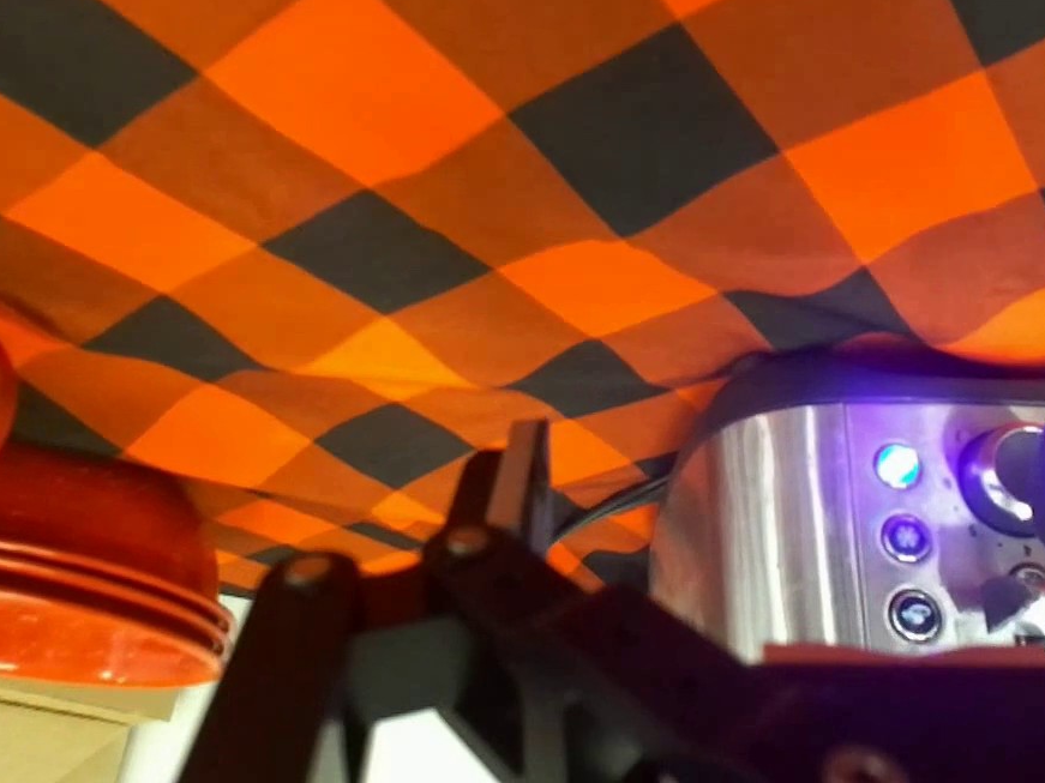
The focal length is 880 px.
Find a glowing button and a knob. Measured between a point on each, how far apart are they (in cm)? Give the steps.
Glowing button: pixel (895, 457), depth ≈ 22.5 cm
Knob: pixel (1002, 451), depth ≈ 21.9 cm
Gap across the image ≈ 2.5 cm
Depth gap = 22.5 - 21.9 = 0.6 cm
Total distance = √(gap across the image² + depth gap²) = √(2.5² + 0.6²) = 2.6 cm
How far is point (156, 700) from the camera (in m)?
0.808
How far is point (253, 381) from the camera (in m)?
0.272
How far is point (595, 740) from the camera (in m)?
0.100
